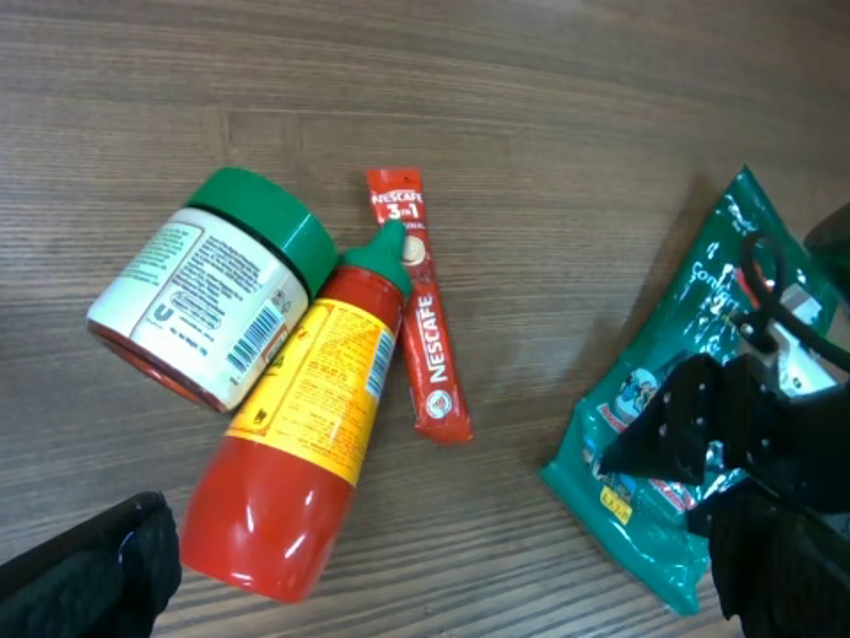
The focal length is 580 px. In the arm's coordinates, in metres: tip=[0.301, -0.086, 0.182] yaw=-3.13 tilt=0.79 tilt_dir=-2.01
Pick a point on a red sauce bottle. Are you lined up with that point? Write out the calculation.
Red sauce bottle: at (268, 507)
Spot straight below the gripper: (303, 487)
Offset right in the image: about -0.012 m
Offset up in the image: about -0.007 m
Image right, in the arm's axes = (cos(yaw), sin(yaw)) = (cos(-3.13), sin(-3.13)) = (-1.000, -0.012)
Image up, in the arm's axes = (-sin(yaw), cos(yaw)) = (0.012, -1.000)
Move = offset right * image right + offset up * image up = -0.012 * (-1.000, -0.012) + (-0.007) * (0.012, -1.000) = (0.012, 0.007) m
New position = tip + move = (0.301, -0.086) + (0.012, 0.007) = (0.313, -0.079) m
Length of the move = sqrt(0.012^2 + 0.007^2) = 0.014 m
Lined up (within 0.02 m)? 0.014 < 0.02, so yes
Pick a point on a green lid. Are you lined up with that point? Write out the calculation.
Green lid: at (236, 194)
Spot straight below the gripper: (303, 487)
Offset right in the image: about -0.035 m
Offset up in the image: about 0.111 m
Image right, in the arm's axes = (cos(yaw), sin(yaw)) = (cos(-3.13), sin(-3.13)) = (-1.000, -0.012)
Image up, in the arm's axes = (-sin(yaw), cos(yaw)) = (0.012, -1.000)
Move = offset right * image right + offset up * image up = -0.035 * (-1.000, -0.012) + 0.111 * (0.012, -1.000) = (0.036, -0.111) m
New position = tip + move = (0.301, -0.086) + (0.036, -0.111) = (0.337, -0.197) m
Length of the move = sqrt(0.036^2 + (-0.111)^2) = 0.117 m
Lined up (within 0.02 m)? 0.117 >= 0.02, so no
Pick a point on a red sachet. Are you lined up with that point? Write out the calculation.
Red sachet: at (394, 183)
Spot straight below the gripper: (303, 487)
Offset right in the image: about 0.046 m
Offset up in the image: about 0.157 m
Image right, in the arm's axes = (cos(yaw), sin(yaw)) = (cos(-3.13), sin(-3.13)) = (-1.000, -0.012)
Image up, in the arm's axes = (-sin(yaw), cos(yaw)) = (0.012, -1.000)
Move = offset right * image right + offset up * image up = 0.046 * (-1.000, -0.012) + 0.157 * (0.012, -1.000) = (-0.044, -0.158) m
New position = tip + move = (0.301, -0.086) + (-0.044, -0.158) = (0.257, -0.244) m
Length of the move = sqrt((-0.044)^2 + (-0.158)^2) = 0.164 m
Lined up (within 0.02 m)? 0.164 >= 0.02, so no
